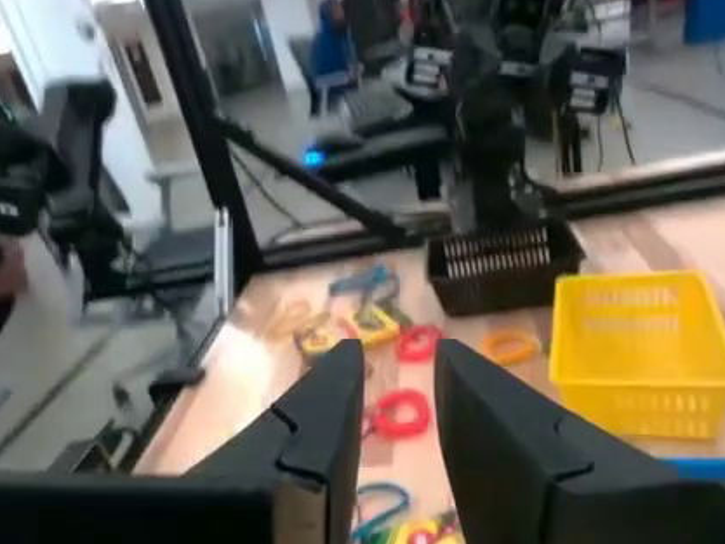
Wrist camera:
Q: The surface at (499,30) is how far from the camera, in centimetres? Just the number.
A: 52
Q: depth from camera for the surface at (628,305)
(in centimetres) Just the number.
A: 50
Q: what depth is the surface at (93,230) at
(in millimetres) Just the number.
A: 837
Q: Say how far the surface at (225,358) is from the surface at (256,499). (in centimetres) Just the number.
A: 62
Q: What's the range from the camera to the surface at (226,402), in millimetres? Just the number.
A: 553
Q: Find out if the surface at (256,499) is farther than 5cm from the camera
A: no
